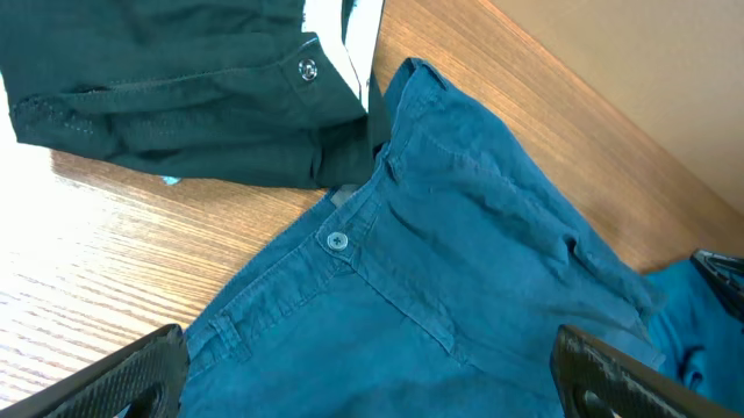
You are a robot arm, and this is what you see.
<question>Ignoring left-right and up-down, how far ahead of the fingers along the tool axis is the button located at (337, 238)? Answer in a sentence.</question>
<answer>Looking down the gripper's axis, the fingertips are behind the button located at (337, 238) by 21.1 centimeters.</answer>
<question>Which side would I find the button located at (337, 238) on relative to my fingers, left or right? Answer in a sentence.</question>
<answer>The button located at (337, 238) is positioned to the gripper's left.</answer>
